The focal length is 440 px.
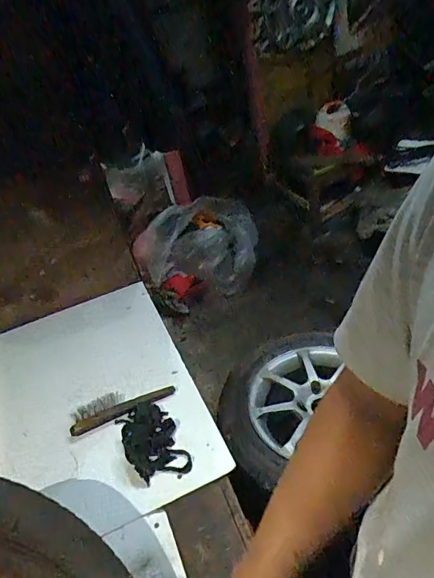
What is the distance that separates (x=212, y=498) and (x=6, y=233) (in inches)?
24.17

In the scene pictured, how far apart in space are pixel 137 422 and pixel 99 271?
60.3 centimetres

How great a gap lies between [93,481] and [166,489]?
13.3 centimetres

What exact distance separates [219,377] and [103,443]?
58.1 centimetres

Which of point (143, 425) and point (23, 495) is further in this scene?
point (143, 425)

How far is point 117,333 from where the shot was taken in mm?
1071

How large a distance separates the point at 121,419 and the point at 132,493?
0.485 ft

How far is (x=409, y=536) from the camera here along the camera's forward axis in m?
0.267

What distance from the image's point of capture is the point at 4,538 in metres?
0.517

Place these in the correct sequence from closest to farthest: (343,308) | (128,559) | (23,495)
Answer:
(23,495)
(128,559)
(343,308)

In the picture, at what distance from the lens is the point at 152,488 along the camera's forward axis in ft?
2.392

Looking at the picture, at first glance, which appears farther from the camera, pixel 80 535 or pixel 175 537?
pixel 175 537

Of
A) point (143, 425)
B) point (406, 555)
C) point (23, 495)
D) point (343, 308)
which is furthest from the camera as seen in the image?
point (343, 308)

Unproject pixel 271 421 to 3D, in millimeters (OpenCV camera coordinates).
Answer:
(142, 345, 1140)

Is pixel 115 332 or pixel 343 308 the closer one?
pixel 115 332

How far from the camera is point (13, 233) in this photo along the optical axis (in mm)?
876

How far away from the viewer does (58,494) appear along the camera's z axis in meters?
0.735

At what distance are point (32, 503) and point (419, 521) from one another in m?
0.476

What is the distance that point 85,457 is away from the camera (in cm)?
79.9

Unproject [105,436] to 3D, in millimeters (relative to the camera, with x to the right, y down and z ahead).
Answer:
(-211, 278, 828)

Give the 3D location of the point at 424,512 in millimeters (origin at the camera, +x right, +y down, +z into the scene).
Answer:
(117, 126, 247)

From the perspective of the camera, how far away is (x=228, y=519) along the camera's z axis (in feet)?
2.242

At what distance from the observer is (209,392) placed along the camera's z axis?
1351 millimetres
